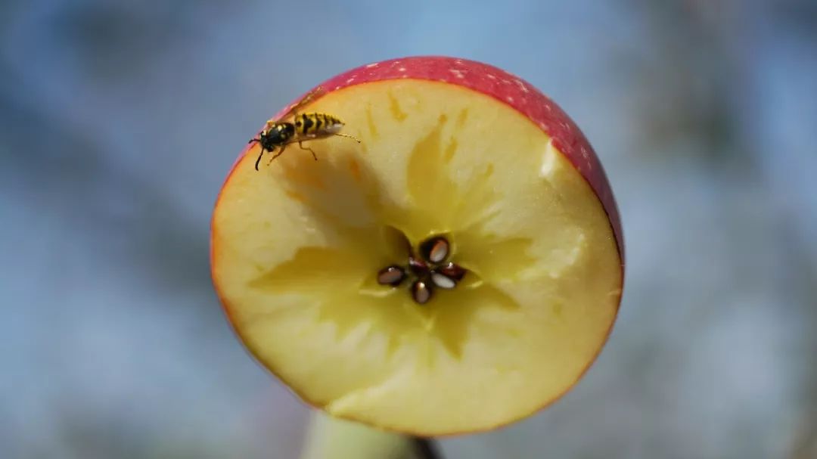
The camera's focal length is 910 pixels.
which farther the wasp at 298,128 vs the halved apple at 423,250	the halved apple
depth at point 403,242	16.0 cm
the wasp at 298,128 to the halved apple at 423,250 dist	3.4 cm
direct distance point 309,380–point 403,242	2.9 cm
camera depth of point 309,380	15.9 cm
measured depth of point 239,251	15.1 cm
